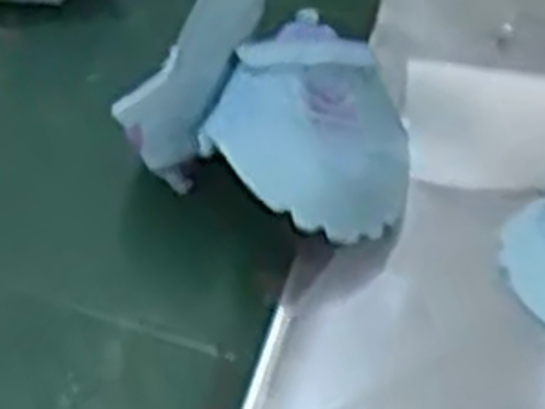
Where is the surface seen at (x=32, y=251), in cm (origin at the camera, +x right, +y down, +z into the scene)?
(-14.9, 2.9, 80.0)

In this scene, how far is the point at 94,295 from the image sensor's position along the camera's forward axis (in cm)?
78.4

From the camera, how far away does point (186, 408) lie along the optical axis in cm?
73.5

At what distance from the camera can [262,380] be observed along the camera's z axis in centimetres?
71.6

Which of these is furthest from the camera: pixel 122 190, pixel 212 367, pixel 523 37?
pixel 523 37

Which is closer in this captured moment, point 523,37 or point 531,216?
point 531,216

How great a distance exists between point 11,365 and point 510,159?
0.33 m

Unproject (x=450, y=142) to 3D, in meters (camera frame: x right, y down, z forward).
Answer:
(0.110, -0.039, 0.832)

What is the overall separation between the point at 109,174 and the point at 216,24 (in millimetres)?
133

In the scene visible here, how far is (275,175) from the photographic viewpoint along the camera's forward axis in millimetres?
755

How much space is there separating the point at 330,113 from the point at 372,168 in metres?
0.04

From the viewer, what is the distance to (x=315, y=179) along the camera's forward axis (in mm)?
759

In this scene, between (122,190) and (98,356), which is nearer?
(98,356)

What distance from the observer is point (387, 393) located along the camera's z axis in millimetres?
714

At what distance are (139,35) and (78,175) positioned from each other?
0.479 ft

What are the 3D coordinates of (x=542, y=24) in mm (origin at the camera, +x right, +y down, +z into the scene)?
(185, -124, 931)

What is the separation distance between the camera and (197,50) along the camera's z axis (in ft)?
2.53

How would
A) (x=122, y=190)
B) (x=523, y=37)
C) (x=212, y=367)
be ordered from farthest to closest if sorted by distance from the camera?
(x=523, y=37) > (x=122, y=190) > (x=212, y=367)

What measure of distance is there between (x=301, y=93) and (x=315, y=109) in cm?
1.3

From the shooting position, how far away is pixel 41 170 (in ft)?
2.75

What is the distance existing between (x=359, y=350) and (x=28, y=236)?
0.729ft

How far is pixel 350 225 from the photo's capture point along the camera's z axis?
767 mm
